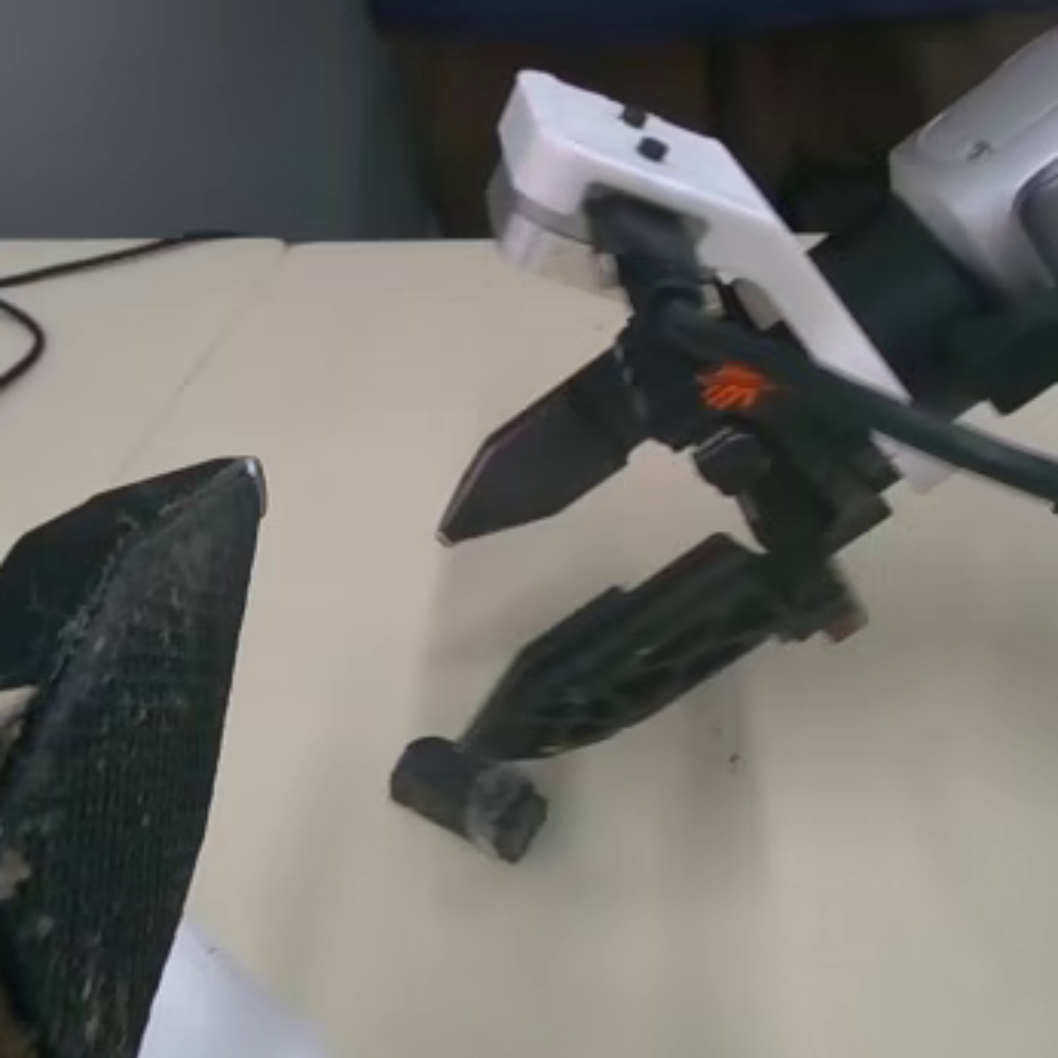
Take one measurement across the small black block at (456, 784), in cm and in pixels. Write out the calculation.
Actual size ~ 3.9 cm
Opposite edges: (401, 754), (537, 830)
Apparent size = sqrt((537 - 401)**2 + (830 - 754)**2) = 156 px
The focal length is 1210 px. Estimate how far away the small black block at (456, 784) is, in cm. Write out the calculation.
Depth = focal length * actual size / apparent size = 1210 * 3.9 / 156 = 30.2 cm
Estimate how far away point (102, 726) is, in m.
0.068
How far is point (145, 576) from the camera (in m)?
0.077
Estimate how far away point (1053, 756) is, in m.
0.295
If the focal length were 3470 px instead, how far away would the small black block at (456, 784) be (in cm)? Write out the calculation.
Depth = focal length * actual size / apparent size = 3470 * 3.9 / 156 = 86.8 cm
